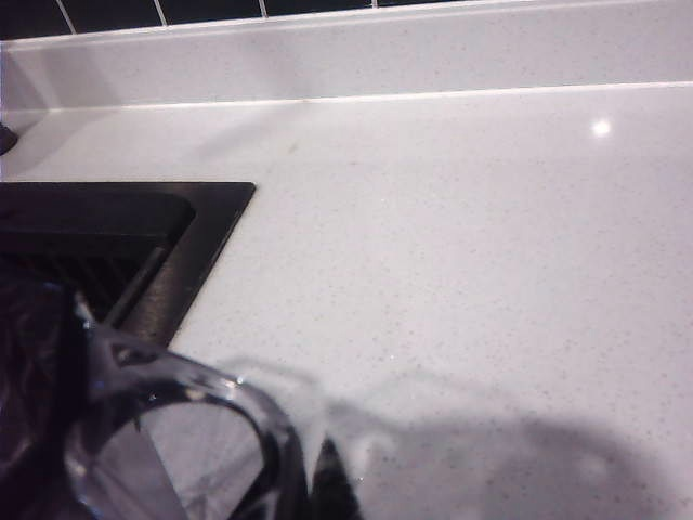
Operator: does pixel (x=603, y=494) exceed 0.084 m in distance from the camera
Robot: Yes
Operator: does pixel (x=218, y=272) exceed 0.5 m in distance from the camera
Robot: No
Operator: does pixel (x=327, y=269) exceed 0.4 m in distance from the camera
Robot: No
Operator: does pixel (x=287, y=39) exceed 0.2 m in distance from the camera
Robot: Yes
